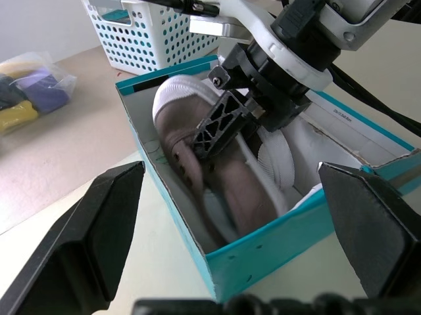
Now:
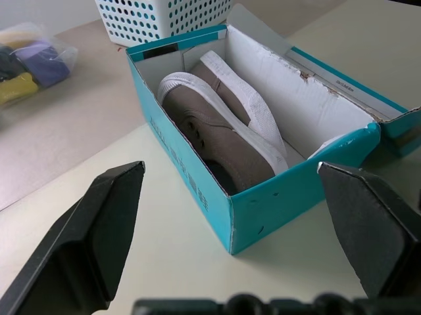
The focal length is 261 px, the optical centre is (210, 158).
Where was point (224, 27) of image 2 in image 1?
[215, 58]
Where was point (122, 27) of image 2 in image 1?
[121, 54]
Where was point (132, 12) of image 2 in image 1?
[129, 39]
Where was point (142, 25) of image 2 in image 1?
[139, 52]
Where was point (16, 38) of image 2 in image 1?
[18, 68]
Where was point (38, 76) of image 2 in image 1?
[37, 103]
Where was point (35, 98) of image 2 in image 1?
[35, 124]
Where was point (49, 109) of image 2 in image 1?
[46, 135]
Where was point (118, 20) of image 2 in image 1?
[117, 47]
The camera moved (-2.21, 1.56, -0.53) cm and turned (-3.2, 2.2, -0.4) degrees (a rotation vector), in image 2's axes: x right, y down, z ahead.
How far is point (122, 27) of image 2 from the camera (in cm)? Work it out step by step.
In image 1: (121, 54)
Lens distortion: small
Without the rotation = (121, 54) rotated by (3.2, -2.2, 0.4) degrees = (108, 34)
Parallax in x = 108 - 122 = -14 px
Pixels from centre = 108 - 210 = -102 px
Depth = (focal length × move right - pixels from centre × move ahead) / parallax = (261 × (-2.21) - (-102) × (-0.53)) / (-14) = (-576.81 - 54.06) / (-14) = -630.87 / (-14) = 45.1 cm
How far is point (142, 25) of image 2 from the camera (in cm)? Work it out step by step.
In image 1: (139, 52)
Lens distortion: small
Without the rotation = (139, 52) rotated by (3.2, -2.2, 0.4) degrees = (127, 33)
Parallax in x = 127 - 142 = -15 px
Pixels from centre = 127 - 210 = -83 px
Depth = (focal length × move right - pixels from centre × move ahead) / parallax = (261 × (-2.21) - (-83) × (-0.53)) / (-15) = (-576.81 - 43.99) / (-15) = -620.8 / (-15) = 41.4 cm
